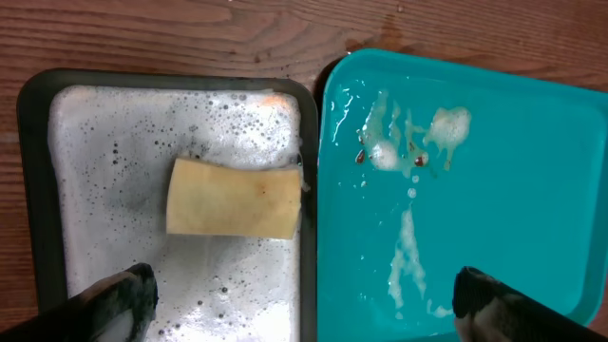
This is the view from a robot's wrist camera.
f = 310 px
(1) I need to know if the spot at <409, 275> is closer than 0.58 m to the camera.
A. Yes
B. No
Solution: A
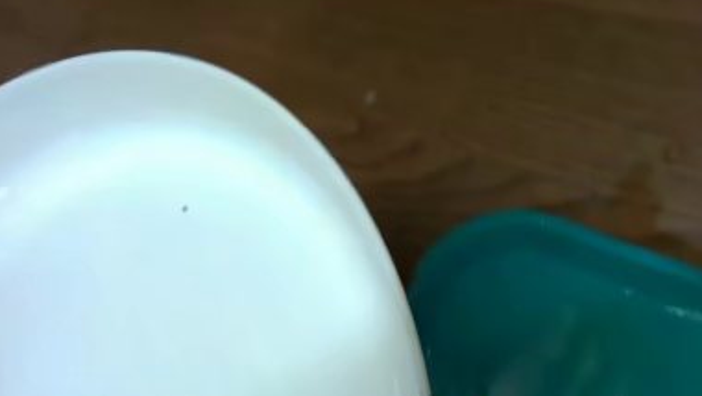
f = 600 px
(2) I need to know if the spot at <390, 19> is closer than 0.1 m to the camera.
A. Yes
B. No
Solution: B
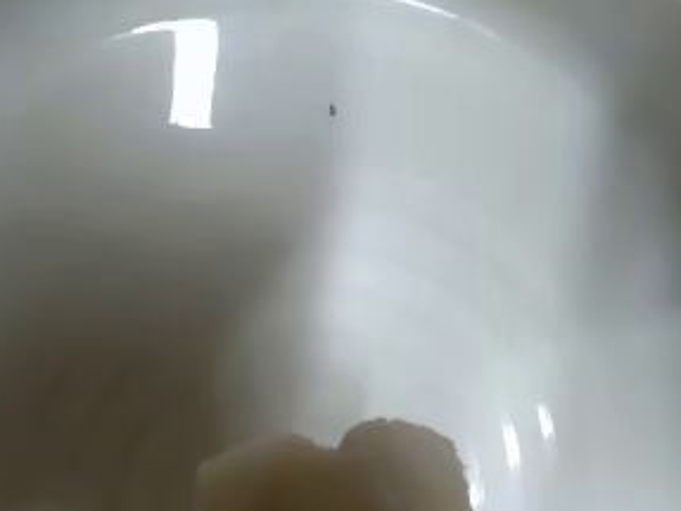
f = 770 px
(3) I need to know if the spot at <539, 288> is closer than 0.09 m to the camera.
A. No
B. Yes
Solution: A
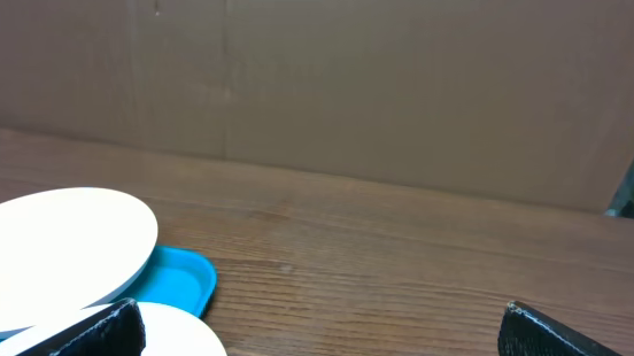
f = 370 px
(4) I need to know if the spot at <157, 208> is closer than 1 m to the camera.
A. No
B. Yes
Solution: B
